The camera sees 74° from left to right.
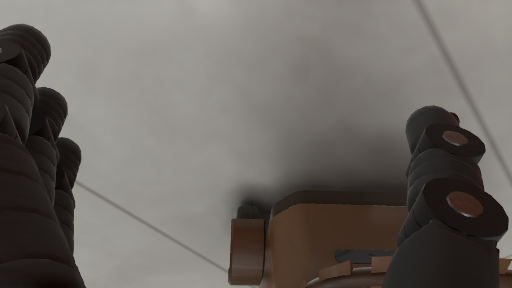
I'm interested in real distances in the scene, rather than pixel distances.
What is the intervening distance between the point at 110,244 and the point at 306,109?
1.680 feet

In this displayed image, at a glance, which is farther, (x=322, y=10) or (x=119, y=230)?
(x=119, y=230)

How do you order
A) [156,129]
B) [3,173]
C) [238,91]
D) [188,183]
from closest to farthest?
[3,173] → [238,91] → [156,129] → [188,183]

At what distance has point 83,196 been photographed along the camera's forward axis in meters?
0.641

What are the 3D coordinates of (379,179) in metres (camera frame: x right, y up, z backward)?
(0.233, -0.067, -0.645)

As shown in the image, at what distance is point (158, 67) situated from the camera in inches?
19.27

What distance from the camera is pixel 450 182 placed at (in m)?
0.096

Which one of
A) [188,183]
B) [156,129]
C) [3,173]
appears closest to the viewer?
[3,173]

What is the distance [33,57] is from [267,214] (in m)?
0.620

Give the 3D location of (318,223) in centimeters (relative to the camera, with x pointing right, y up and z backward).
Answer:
(9.5, -12.1, -51.8)

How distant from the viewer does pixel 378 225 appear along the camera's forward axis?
1.723ft

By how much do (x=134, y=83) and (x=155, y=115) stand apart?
2.37 inches

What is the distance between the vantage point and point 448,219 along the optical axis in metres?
0.085

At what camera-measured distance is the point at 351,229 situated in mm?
514

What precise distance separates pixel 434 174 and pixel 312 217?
17.28 inches

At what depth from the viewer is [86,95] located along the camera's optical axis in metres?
0.512

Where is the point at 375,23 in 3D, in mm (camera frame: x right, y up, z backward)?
(162, 163, -463)

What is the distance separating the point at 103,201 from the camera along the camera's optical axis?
65.1 centimetres

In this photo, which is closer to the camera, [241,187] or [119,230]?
[241,187]

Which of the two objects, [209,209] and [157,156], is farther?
[209,209]

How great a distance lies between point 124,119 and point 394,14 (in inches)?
16.68

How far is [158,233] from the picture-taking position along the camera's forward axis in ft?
2.349

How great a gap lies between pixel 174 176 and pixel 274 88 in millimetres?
248
